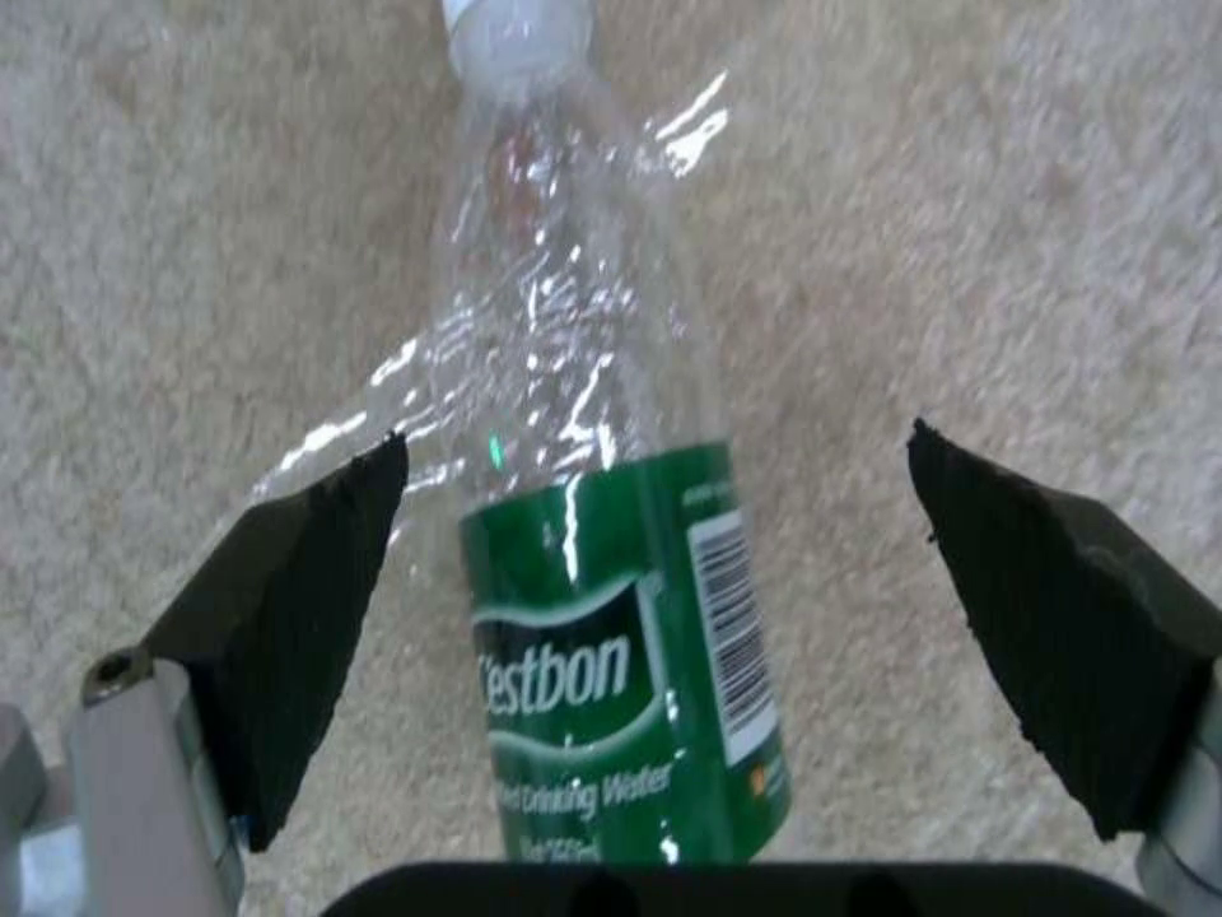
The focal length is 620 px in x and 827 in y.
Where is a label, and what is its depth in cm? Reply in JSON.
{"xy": [634, 734], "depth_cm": 10.2}
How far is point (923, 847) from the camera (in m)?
0.177
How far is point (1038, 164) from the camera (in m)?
0.178
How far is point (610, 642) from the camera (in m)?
0.103
